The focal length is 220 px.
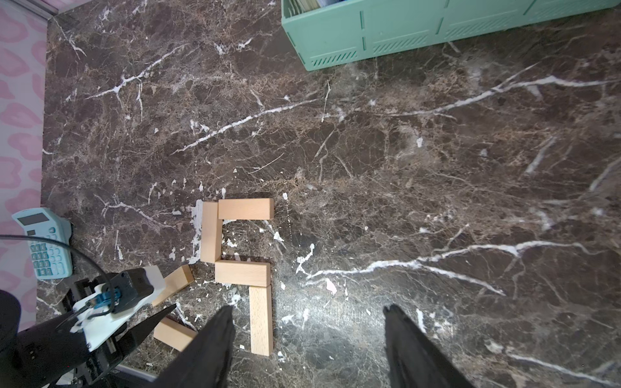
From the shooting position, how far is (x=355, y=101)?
11.64 inches

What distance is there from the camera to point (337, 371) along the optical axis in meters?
0.293

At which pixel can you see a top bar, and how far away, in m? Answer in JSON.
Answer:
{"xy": [245, 208], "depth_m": 0.328}

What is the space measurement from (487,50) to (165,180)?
0.507m

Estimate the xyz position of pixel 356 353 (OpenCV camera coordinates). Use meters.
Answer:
(0.063, 0.195, 0.286)

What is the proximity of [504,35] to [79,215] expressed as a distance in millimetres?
779

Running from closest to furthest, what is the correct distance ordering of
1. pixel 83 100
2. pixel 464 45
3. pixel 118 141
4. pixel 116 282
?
pixel 116 282, pixel 464 45, pixel 118 141, pixel 83 100

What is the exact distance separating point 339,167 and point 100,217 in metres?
0.502

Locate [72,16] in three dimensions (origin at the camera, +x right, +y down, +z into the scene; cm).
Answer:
(-53.9, -37.8, 49.6)

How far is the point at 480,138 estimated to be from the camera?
25.1 cm

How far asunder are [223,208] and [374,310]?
0.255 metres

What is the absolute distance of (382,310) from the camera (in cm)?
27.8

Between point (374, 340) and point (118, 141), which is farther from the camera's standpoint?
point (118, 141)

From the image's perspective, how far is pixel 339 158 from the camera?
0.985 feet

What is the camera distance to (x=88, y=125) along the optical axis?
0.468 m

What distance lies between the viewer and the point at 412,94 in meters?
0.275

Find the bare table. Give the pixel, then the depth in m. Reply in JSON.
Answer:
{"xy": [437, 201], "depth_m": 0.262}

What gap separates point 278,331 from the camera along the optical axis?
320 millimetres

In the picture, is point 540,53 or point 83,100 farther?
point 83,100
